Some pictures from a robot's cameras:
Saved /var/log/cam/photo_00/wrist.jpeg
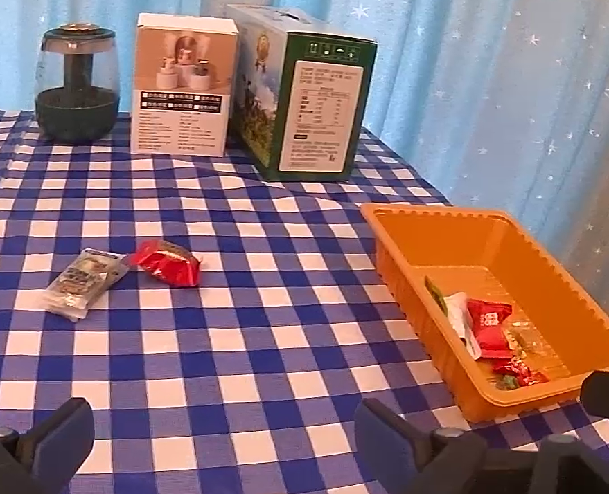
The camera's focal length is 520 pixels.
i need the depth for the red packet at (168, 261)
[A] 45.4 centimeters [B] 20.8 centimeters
[A]
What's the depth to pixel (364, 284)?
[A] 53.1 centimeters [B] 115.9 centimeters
[A]
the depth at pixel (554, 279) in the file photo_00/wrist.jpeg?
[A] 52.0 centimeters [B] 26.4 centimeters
[A]
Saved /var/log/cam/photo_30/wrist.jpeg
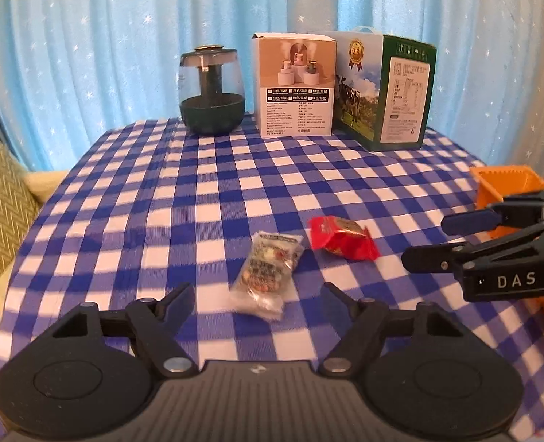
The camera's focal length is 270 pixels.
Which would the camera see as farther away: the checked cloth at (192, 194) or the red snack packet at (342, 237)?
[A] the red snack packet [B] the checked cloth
[B]
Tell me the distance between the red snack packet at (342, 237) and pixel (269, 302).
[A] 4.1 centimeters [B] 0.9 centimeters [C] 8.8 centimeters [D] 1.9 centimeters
[C]
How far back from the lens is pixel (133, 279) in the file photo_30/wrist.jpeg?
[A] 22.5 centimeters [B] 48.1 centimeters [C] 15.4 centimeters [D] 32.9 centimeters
[A]
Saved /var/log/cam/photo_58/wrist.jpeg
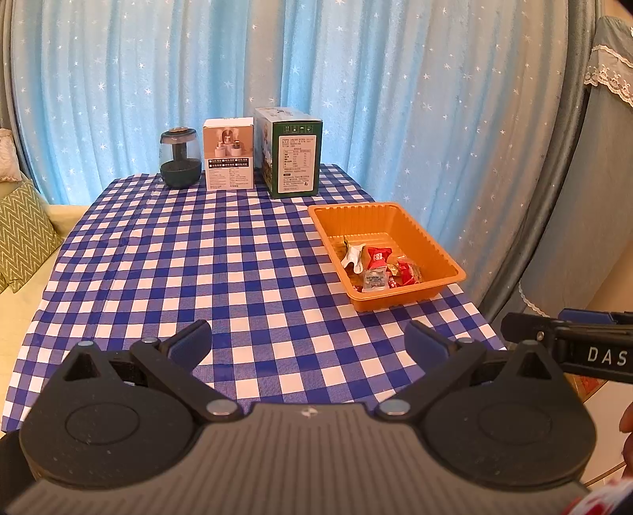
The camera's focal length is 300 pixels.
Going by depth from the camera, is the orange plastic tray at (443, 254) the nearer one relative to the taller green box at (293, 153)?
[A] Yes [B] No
[A]
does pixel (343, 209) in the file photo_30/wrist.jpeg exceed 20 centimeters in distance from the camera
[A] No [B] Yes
[B]
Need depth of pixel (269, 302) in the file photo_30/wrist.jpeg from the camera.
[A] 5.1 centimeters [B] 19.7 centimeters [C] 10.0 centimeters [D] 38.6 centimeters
[B]
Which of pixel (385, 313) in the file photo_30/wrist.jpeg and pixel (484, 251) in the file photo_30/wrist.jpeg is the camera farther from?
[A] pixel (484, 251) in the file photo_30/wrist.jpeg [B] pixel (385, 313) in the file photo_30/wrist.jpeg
[A]
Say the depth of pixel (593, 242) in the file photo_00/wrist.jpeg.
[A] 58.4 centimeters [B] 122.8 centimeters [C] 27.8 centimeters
[B]
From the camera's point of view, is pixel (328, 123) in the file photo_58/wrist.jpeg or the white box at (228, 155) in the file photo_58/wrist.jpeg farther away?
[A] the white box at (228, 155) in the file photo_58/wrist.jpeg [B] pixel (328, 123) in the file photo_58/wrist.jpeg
[B]
